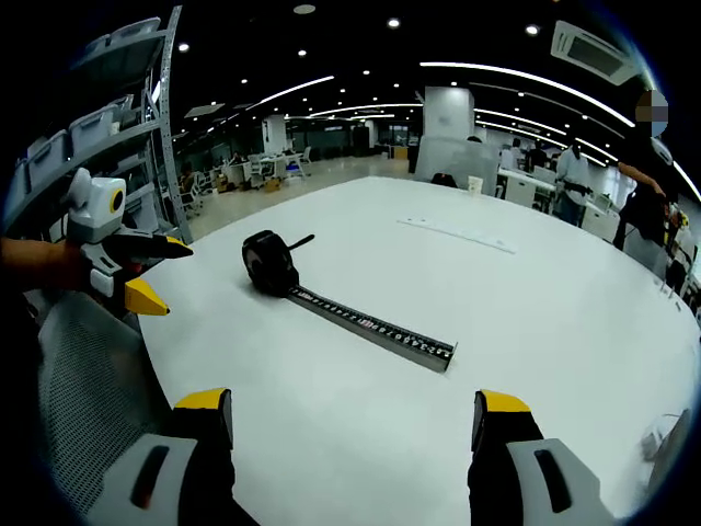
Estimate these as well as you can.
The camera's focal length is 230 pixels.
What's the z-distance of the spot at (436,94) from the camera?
Approx. 3.63 m
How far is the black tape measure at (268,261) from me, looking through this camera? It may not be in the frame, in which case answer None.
Approx. 0.30 m
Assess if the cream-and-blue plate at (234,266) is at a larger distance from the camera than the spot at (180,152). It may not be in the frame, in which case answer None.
None
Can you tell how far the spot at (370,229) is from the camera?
Approx. 0.51 m
